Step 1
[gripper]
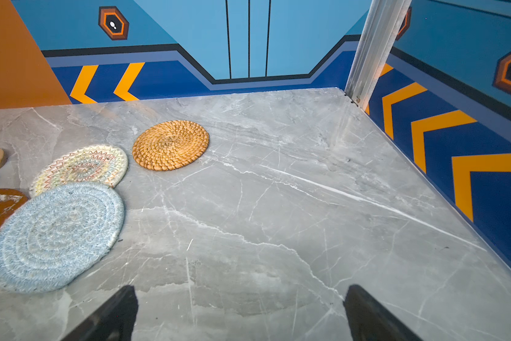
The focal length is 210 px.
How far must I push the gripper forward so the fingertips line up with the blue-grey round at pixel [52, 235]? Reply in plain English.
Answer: It's 0.093 m.
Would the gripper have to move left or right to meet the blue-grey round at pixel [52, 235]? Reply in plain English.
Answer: Confirmed: left.
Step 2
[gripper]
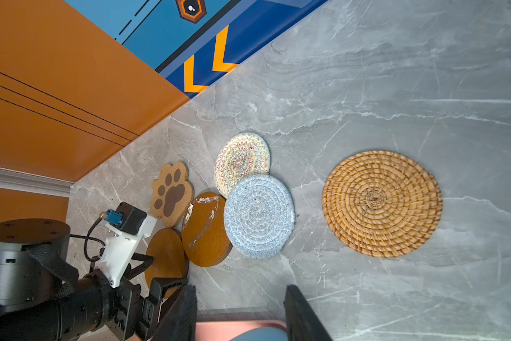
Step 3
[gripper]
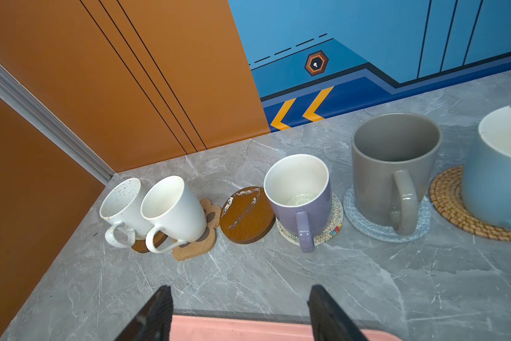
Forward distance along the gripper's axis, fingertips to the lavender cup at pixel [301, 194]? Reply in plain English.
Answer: Approximately 0.234 m.
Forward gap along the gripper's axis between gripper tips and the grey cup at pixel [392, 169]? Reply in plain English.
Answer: About 0.125 m, forward only.
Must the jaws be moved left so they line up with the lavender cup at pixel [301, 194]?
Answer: No
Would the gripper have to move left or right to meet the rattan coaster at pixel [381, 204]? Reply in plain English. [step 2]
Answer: It's right for the rattan coaster at pixel [381, 204].
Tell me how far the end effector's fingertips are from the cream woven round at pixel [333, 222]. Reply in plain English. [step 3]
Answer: 0.254 m away.
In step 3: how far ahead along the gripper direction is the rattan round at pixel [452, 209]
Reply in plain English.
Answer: The rattan round at pixel [452, 209]: 0.151 m.
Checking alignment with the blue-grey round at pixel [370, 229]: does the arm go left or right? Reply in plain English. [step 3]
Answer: The answer is right.
